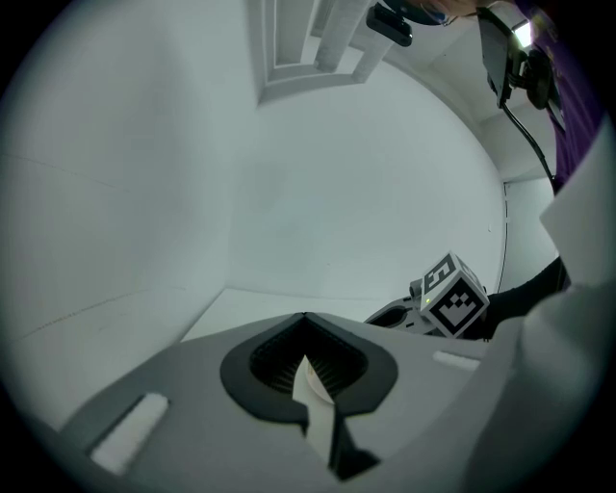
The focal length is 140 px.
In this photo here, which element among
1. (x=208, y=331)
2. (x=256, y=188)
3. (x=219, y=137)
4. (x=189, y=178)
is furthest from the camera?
(x=256, y=188)

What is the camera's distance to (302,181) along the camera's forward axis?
0.573 m

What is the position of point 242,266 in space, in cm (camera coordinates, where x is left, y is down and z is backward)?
(26.7, 8.8, -55.4)

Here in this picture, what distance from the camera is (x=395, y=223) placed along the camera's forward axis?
2.145ft

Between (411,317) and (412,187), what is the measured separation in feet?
2.472

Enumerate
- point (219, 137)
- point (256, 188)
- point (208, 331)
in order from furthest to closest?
point (256, 188)
point (219, 137)
point (208, 331)

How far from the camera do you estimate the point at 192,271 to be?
0.299m

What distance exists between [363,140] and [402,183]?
0.300 meters

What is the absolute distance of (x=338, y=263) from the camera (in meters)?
0.622

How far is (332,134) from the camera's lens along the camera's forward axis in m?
0.582

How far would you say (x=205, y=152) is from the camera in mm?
276

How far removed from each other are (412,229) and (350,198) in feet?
1.276

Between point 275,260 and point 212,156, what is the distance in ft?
1.376

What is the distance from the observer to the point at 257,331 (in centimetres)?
7.6

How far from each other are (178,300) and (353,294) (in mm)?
648

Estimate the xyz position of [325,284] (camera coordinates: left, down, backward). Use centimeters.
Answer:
(-7.7, 17.5, -61.9)

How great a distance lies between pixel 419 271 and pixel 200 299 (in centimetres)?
100.2

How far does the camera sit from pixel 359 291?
649 millimetres

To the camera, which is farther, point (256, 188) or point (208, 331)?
point (256, 188)

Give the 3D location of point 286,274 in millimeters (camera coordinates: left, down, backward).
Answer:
(90, 125, -587)

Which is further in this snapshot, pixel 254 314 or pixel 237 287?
pixel 237 287

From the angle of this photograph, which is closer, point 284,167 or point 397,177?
point 284,167

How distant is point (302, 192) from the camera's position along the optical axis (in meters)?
0.576
